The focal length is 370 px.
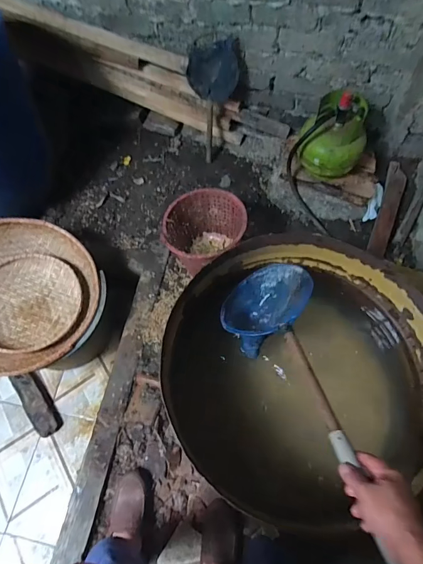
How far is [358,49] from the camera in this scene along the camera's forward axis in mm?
1310

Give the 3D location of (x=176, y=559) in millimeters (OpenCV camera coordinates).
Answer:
(-106, 847, 1118)

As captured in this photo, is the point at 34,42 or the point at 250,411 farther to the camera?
the point at 34,42

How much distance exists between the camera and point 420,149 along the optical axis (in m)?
1.578

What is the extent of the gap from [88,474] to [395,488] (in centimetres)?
103.3

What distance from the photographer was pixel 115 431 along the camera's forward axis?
1237mm

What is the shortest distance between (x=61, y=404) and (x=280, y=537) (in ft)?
2.995

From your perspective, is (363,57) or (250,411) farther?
(363,57)

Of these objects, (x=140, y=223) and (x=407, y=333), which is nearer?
(x=407, y=333)

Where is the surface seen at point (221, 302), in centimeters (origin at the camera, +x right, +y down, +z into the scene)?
(2.5, 5.2, 93.7)

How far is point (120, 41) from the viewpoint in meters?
1.483

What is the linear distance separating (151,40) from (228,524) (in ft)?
5.854

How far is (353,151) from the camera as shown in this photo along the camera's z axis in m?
1.414

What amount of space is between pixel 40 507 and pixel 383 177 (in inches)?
74.85

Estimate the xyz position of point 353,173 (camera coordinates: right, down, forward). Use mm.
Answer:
(617, -473, 1591)

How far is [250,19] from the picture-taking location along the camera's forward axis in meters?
1.317

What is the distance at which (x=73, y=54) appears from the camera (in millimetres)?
1530

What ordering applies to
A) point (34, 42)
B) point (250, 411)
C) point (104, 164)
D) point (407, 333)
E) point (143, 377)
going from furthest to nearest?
point (104, 164), point (34, 42), point (143, 377), point (250, 411), point (407, 333)

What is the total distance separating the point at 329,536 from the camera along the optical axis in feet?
3.650

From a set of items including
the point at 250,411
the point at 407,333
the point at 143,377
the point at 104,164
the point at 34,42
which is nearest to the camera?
the point at 407,333

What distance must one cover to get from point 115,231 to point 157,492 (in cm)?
100.9

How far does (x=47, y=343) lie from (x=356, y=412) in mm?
973

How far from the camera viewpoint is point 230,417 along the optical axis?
98.8 cm
